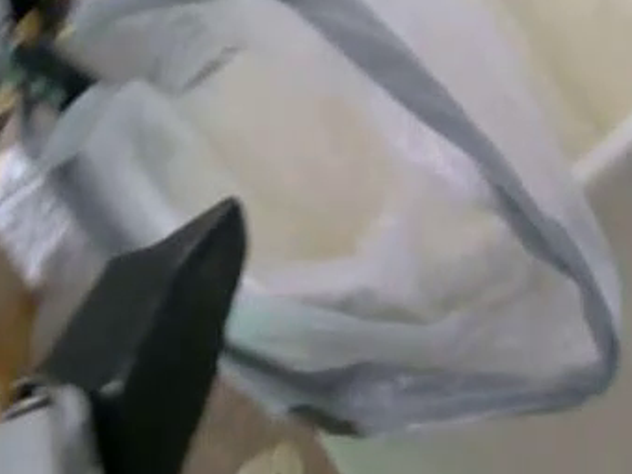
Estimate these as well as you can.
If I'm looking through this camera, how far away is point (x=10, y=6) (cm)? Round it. 35 cm
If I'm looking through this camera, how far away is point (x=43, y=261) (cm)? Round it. 95 cm
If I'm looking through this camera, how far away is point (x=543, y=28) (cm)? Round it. 35 cm
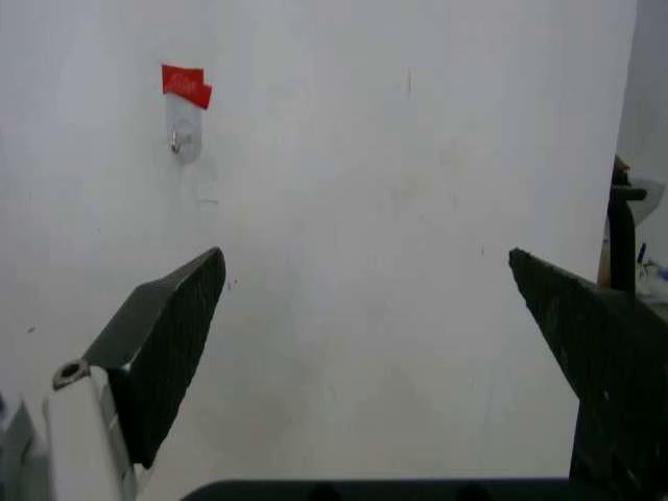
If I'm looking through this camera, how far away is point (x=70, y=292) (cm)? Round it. 45 cm
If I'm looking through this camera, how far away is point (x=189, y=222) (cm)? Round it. 43 cm
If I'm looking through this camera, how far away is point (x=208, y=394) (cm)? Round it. 47 cm
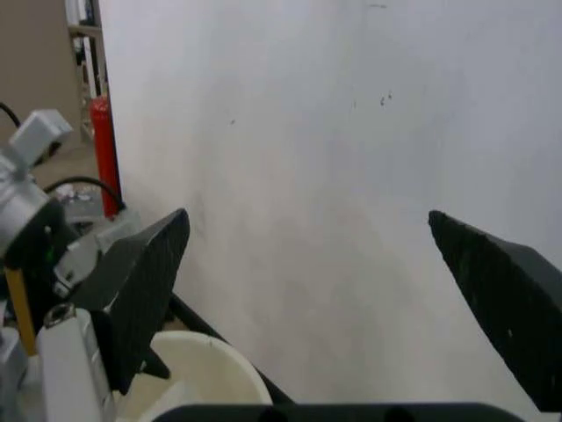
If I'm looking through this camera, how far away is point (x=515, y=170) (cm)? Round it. 29 cm
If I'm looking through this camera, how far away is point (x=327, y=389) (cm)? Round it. 51 cm
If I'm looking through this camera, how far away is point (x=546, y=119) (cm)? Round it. 27 cm
